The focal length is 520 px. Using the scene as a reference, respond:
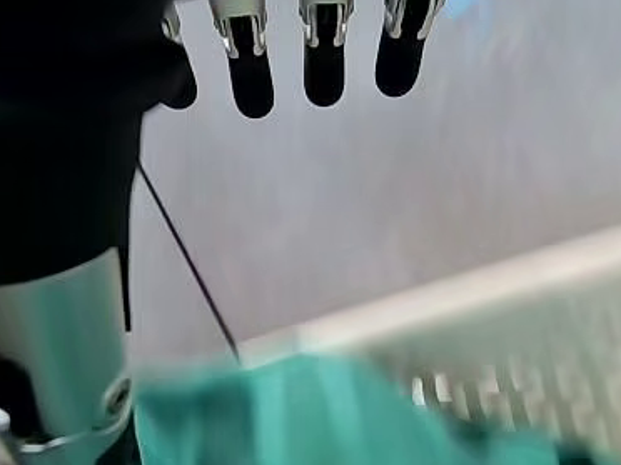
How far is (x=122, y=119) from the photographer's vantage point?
0.197 feet

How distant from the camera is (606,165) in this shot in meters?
0.38

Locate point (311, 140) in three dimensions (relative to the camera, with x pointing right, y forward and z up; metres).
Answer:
(0.000, 0.455, 0.079)

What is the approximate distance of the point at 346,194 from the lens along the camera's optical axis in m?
0.45

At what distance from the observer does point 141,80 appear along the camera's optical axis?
0.195ft

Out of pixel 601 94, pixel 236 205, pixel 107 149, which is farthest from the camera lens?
pixel 236 205

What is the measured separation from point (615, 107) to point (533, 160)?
60 millimetres

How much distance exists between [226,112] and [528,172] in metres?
0.26

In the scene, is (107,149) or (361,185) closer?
(107,149)

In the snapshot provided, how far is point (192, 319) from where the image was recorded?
1.776 feet

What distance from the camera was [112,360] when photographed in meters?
0.08

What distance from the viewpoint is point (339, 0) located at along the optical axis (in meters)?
0.15

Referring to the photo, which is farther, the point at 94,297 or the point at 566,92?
the point at 566,92

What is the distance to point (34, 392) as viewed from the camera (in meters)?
0.07

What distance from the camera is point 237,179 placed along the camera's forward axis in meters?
0.49

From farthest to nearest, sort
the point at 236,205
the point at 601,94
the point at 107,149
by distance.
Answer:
the point at 236,205
the point at 601,94
the point at 107,149

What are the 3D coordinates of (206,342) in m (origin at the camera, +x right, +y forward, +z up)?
(-0.109, 0.539, -0.114)

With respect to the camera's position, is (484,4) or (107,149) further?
(484,4)

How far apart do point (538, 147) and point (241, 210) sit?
257 mm

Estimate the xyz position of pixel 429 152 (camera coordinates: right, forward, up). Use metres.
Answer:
(0.094, 0.420, 0.063)

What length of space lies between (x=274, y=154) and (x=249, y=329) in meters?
0.17

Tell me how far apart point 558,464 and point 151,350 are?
475mm
